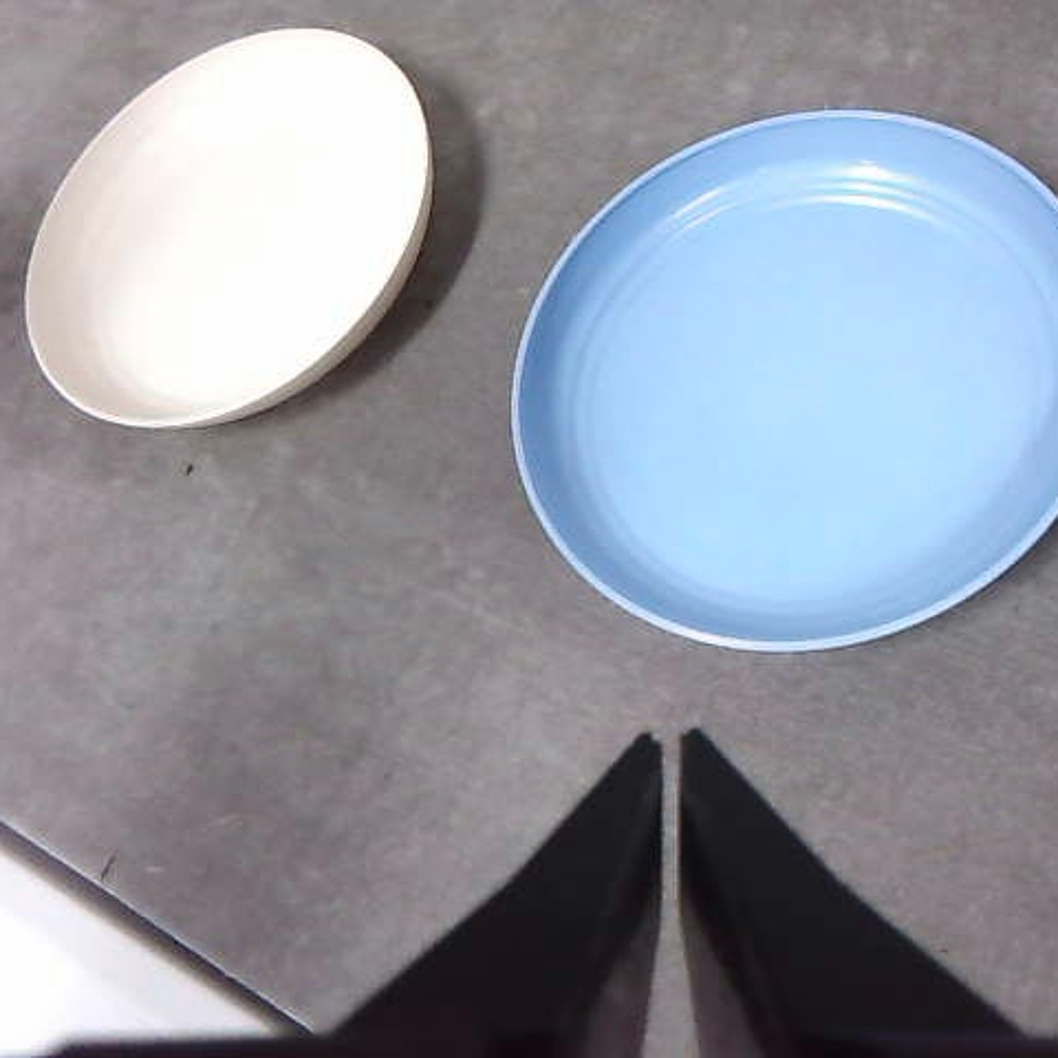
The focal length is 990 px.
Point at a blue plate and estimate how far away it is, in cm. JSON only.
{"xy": [816, 375], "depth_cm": 35.3}
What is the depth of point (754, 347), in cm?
36.3
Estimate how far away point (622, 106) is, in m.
0.42
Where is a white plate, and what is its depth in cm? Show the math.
Pixel: (230, 221)
Edge pixels: (68, 400), (400, 68)
Span in the image = √((400 - 68)² + (400 - 68)²) = 470 px
Physical span ≈ 19.6 cm
Distance from the camera = focal length · physical span / span in the image = 990 · 19.6 / 470 = 41.3 cm
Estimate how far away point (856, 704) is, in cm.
31.5
